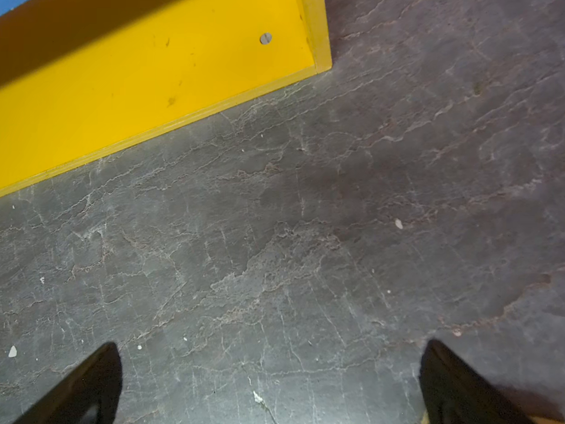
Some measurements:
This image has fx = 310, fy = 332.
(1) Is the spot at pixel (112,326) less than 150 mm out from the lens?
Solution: No
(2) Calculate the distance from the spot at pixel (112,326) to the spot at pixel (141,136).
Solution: Roughly 144 mm
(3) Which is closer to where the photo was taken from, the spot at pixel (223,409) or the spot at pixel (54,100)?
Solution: The spot at pixel (223,409)
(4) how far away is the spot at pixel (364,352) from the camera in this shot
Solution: Roughly 198 mm
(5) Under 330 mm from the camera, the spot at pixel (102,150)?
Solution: Yes
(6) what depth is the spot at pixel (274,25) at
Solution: Roughly 232 mm
